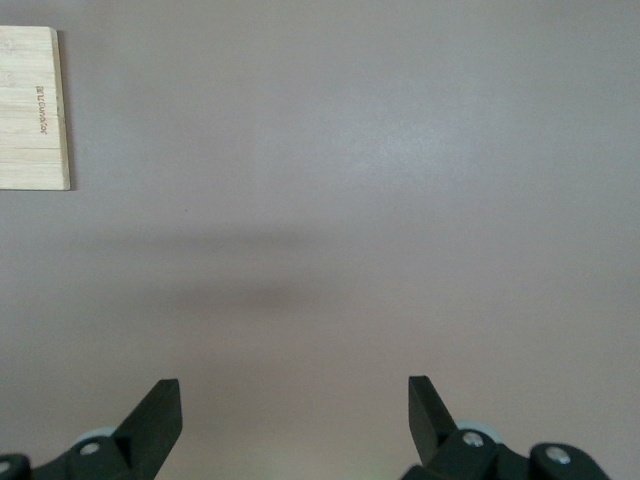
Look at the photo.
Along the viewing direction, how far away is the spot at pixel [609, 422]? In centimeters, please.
65.8 centimeters.

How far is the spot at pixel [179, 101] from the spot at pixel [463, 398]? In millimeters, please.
672 millimeters.

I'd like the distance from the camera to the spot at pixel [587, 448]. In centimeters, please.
66.6 centimeters.

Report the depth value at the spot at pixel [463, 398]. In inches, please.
25.9 inches.

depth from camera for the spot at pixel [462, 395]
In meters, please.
0.657 meters.

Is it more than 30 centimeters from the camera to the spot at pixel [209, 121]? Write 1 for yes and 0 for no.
1

